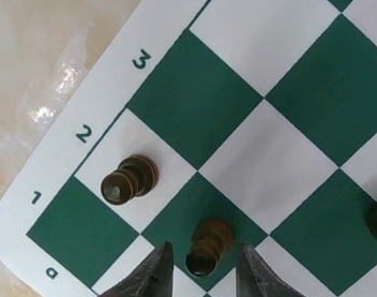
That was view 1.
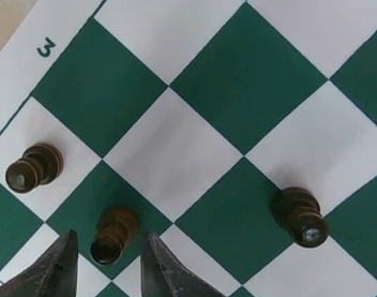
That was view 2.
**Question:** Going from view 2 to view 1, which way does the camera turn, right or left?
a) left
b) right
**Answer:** a

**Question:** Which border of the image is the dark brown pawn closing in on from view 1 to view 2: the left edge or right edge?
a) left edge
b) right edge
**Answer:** a

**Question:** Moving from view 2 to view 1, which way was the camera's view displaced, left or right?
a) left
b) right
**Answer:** a

